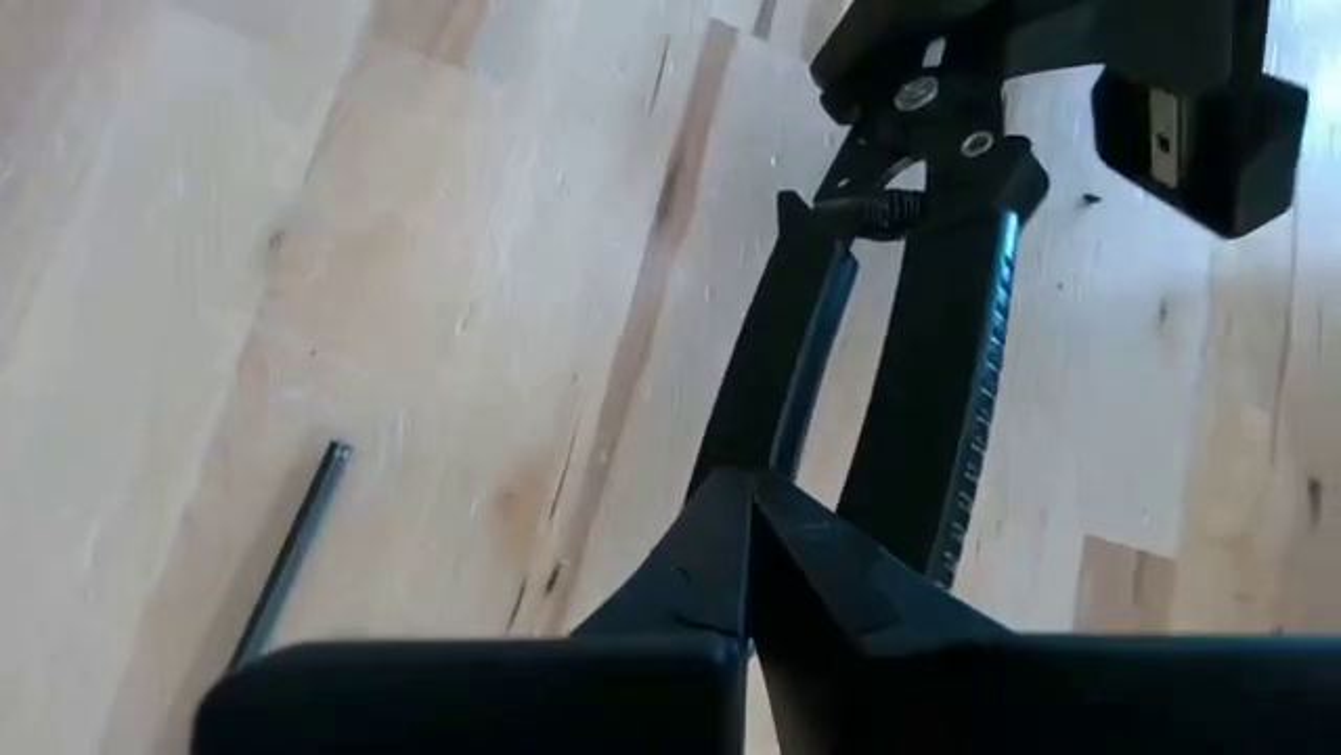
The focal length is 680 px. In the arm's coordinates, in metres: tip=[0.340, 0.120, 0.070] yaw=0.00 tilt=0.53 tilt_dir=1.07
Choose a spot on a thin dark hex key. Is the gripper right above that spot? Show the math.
Thin dark hex key: at (262, 619)
Where the gripper would land: (638, 475)
Offset right in the image: about -0.090 m
Offset up in the image: about -0.033 m
Image right, in the arm's axes = (cos(yaw), sin(yaw)) = (cos(0.00), sin(0.00)) = (1.000, 0.000)
Image up, in the arm's axes = (-sin(yaw), cos(yaw)) = (0.000, 1.000)
Move = offset right * image right + offset up * image up = -0.090 * (1.000, 0.000) + (-0.033) * (0.000, 1.000) = (-0.090, -0.033) m
Goal = tip + move = (0.340, 0.120) + (-0.090, -0.033) = (0.250, 0.087) m
Length of the move = sqrt((-0.090)^2 + (-0.033)^2) = 0.096 m
Lined up (within 0.02 m)? 0.096 >= 0.02, so no
